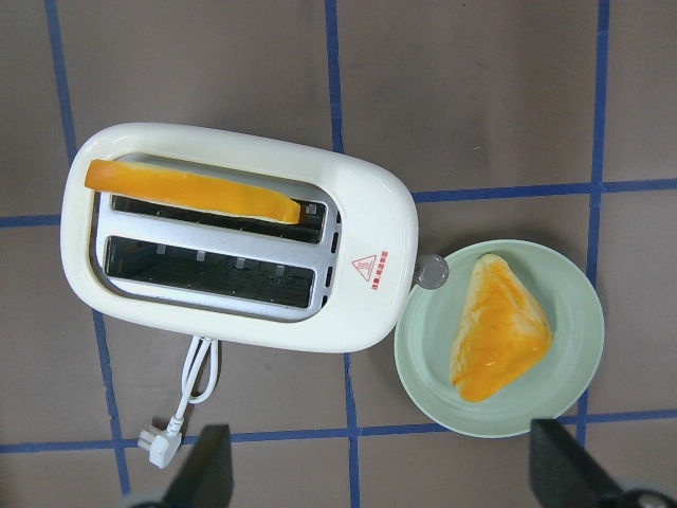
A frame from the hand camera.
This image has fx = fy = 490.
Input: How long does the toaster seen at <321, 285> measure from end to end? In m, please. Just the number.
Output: 0.22
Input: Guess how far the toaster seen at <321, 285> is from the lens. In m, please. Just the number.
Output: 0.31
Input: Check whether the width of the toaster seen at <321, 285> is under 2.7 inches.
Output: Nope
